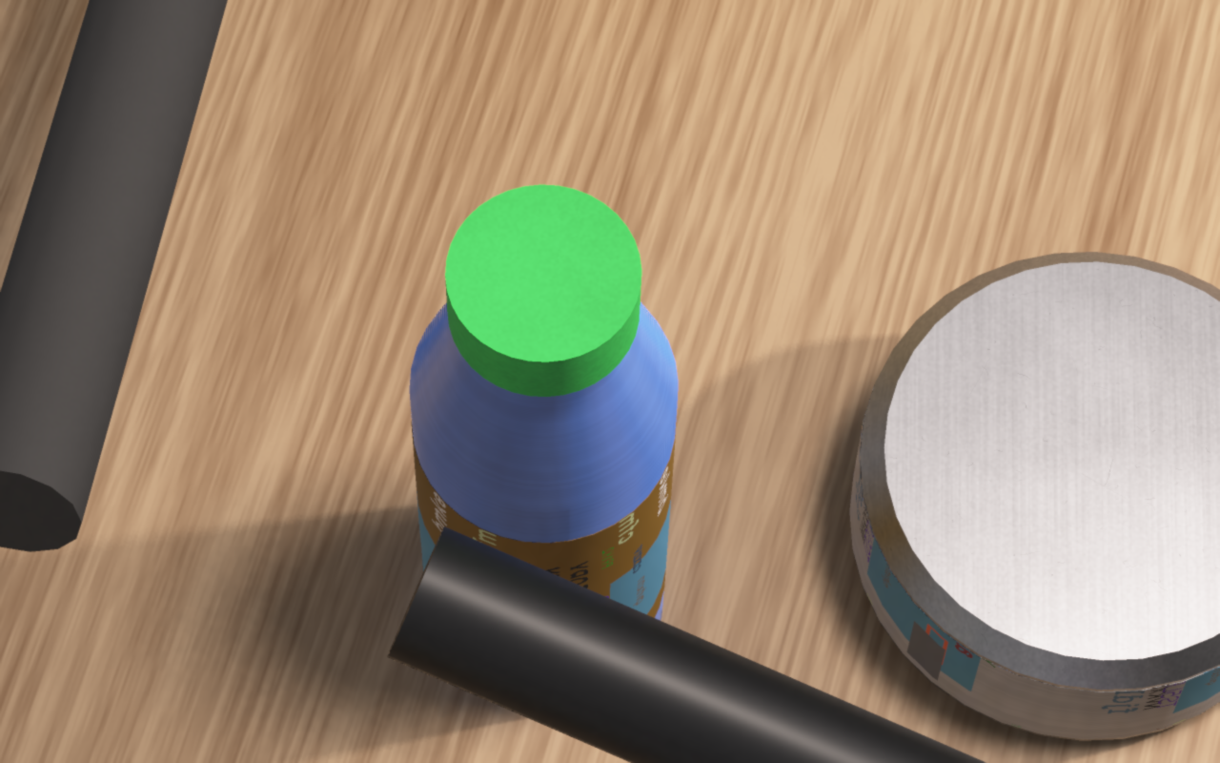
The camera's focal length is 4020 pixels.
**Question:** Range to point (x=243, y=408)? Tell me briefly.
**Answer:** Depth: 754 mm.

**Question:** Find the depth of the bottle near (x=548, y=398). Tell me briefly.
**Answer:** 622 mm.

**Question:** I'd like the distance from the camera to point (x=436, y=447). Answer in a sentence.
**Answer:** It's about 644 mm away.

